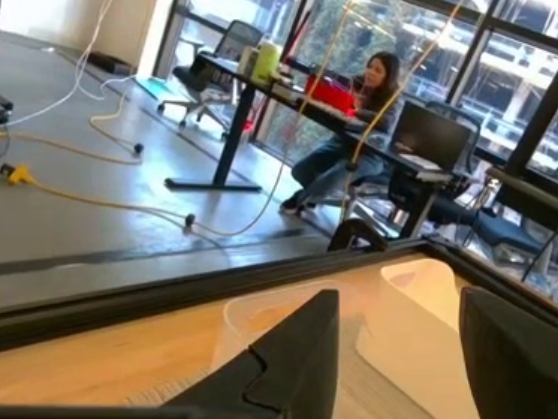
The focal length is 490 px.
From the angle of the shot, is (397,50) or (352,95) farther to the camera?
(397,50)

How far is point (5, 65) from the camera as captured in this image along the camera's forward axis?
401.7 centimetres

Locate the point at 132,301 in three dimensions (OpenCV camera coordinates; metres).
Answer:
(-0.112, 0.072, 0.393)

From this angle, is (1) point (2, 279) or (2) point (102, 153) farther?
(2) point (102, 153)

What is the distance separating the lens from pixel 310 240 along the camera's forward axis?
299.7 cm

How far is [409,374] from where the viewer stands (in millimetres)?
408

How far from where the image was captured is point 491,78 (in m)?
3.275

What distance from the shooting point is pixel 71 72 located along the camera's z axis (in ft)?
14.886

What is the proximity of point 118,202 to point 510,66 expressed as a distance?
2.671 m

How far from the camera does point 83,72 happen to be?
4572 millimetres

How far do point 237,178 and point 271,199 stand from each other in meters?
0.336

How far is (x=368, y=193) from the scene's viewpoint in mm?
2719

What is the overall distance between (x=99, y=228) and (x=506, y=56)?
9.197 feet

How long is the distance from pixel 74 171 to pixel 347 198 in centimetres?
149.7

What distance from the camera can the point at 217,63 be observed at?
2.667 m

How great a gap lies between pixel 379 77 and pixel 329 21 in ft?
4.897

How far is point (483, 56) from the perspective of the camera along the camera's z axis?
10.830 feet

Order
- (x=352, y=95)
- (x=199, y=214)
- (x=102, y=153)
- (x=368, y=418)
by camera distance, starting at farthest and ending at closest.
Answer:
(x=102, y=153)
(x=199, y=214)
(x=352, y=95)
(x=368, y=418)

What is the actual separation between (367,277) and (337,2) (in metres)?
3.688

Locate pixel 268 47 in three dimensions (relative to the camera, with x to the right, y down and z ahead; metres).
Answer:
(-0.044, -0.836, 2.545)

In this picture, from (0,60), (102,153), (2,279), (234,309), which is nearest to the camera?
(234,309)

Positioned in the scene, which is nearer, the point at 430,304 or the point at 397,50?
the point at 430,304

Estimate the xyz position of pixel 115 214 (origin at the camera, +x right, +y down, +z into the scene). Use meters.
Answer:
(-0.790, 0.028, 2.512)
